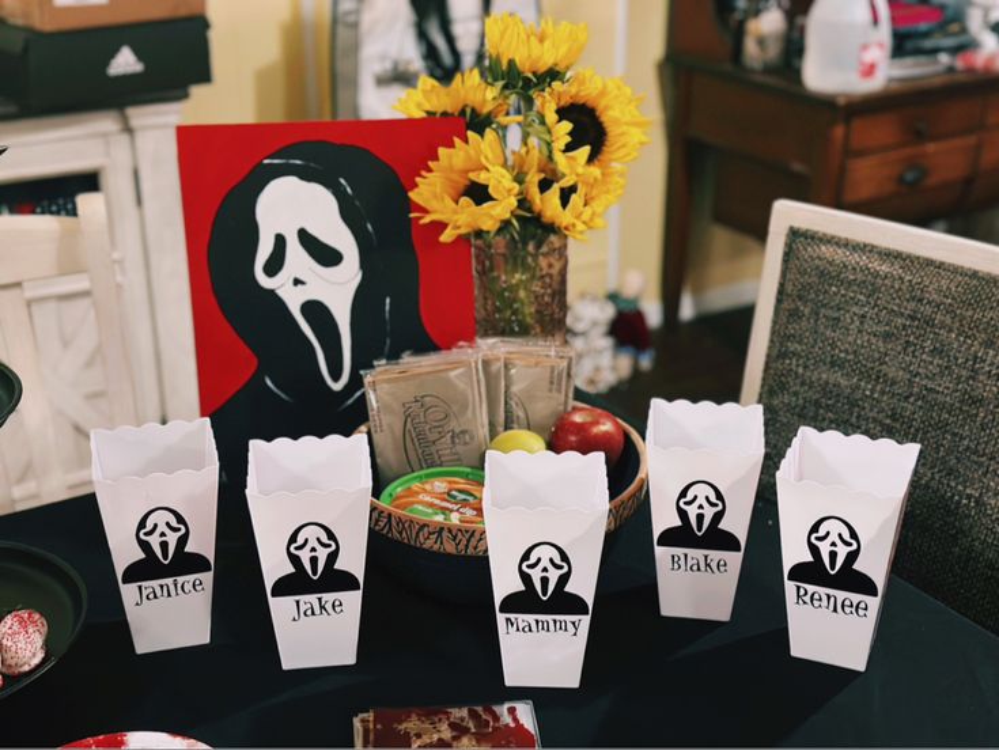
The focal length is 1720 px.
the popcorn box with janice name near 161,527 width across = 9.7 cm
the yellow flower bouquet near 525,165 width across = 23.2 cm
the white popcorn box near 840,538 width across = 10.0 cm
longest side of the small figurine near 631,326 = 24.6 cm
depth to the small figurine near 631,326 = 396.0 cm
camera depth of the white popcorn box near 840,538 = 147.3 cm
